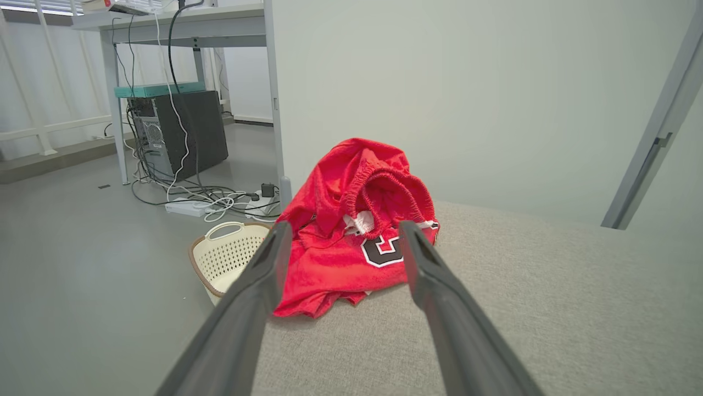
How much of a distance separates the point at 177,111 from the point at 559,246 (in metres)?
1.721

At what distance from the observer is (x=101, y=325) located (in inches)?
26.64

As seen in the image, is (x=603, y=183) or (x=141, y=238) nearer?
(x=603, y=183)

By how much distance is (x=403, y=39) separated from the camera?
2.217ft

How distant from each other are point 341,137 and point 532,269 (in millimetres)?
644

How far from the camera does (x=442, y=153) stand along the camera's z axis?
2.496 ft

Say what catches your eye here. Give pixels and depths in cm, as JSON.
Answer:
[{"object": "black computer case", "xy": [181, 135], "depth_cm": 149.6}]

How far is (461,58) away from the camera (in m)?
0.652

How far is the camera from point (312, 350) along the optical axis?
240 millimetres

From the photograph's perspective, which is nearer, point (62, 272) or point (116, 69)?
point (62, 272)

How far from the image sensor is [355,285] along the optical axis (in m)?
0.279

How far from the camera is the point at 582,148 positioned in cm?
64.5

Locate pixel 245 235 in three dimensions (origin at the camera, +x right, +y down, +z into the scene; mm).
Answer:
(-337, 79, 856)

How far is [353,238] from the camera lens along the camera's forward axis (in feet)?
1.038

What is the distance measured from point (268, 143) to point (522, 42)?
222.0 centimetres

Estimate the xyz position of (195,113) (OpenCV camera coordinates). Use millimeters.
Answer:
(-910, -566, 1546)

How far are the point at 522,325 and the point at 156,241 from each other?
1.194 m

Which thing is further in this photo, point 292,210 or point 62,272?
point 62,272
